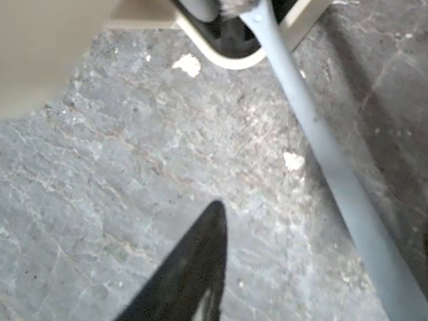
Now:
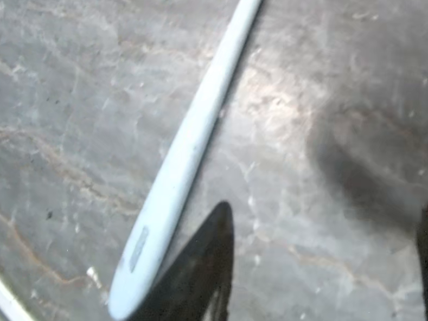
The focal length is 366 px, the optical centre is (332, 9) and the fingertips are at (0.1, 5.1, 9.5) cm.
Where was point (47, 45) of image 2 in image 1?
[32, 216]
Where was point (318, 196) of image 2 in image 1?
out of view
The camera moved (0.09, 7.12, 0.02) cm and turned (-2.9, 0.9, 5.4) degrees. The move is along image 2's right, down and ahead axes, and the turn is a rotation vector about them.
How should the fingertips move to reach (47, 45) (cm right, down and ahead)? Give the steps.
In image 1: (32, 216)
Lens distortion: small
Corrected for the turn = (32, 216) rotated by (2.9, -0.9, -5.4) degrees = (51, 221)
Shift in y = 221 - 45 = 176 px
Pixels from centre = 221 - 9 = 212 px
Depth = (focal length * move down - pixels from centre * move ahead) / shift = (366 * 7.12 - 212 * 0.02) / 176 = (2605.92 - 4.24) / 176 = 2601.68 / 176 = 14.8 cm
Right of the camera = (x - centre x) * depth / focal length = (47 - 332) * 14.8 / 366 = -11.5 cm
Down from the camera = (y - centre y) * depth / focal length = (45 - 9) * 14.8 / 366 = 1.5 cm
Offset = (right, down, depth) - fingertips = (-11.5, 1.5, 14.8) - (0.1, 5.1, 9.5) = (-11.6, -3.6, 5.3) cm
Is that point where the fingertips would close? no
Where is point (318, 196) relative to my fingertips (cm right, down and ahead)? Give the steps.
In image 1: out of view, so can't triangulate
Depth: about 12.5 cm
Right of the camera: about -0.5 cm
Down from the camera: about 6.0 cm
Offset = (right, down, depth) - fingertips = (-0.5, 6.0, 12.5) - (0.1, 5.1, 9.5) = (-0.6, 0.9, 3.0) cm
Is that point where the fingertips would close? no
